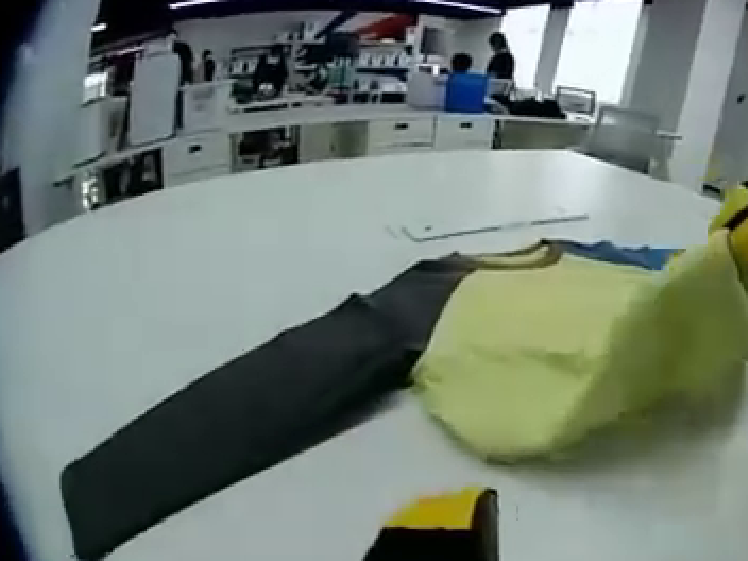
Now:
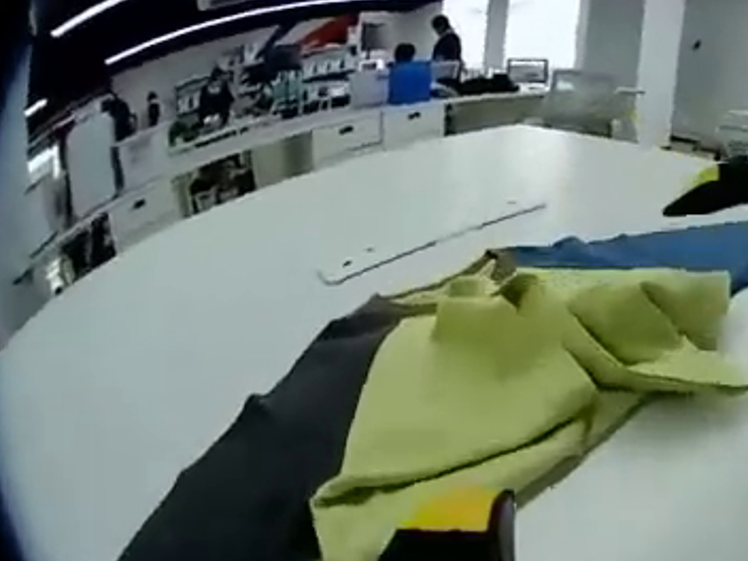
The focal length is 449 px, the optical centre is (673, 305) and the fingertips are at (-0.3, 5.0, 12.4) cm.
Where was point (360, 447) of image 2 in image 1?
[437, 355]
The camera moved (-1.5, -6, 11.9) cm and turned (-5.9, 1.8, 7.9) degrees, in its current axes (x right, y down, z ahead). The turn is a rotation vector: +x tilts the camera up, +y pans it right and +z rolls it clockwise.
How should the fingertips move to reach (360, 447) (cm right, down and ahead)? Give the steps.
Same point in image 1: (437, 355)
Lens distortion: too large to triangulate
Estimated depth ≈ 18.6 cm
Right of the camera ≈ -16.6 cm
Down from the camera ≈ 7.5 cm
From the fingertips = (right, down, depth) − fingertips = (-16.6, 7.5, 18.6) − (-0.3, 5.0, 12.4) = (-16.3, 2.5, 6.2) cm
Between the fingers? no
